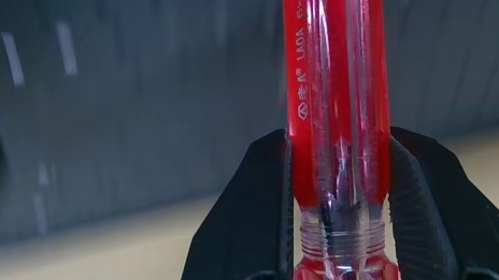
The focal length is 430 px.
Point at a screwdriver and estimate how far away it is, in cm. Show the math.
Position in the image: (339, 121)
Endpoints: (289, 137), (389, 133)
Apparent span = sqrt((389 - 289)**2 + (137 - 133)**2) = 100 px
Actual span ~ 2.2 cm
Depth = focal length * actual span / apparent span = 430 * 2.2 / 100 = 9.5 cm
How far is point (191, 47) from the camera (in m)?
0.196
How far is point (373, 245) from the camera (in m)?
0.094
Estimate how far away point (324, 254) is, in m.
0.095
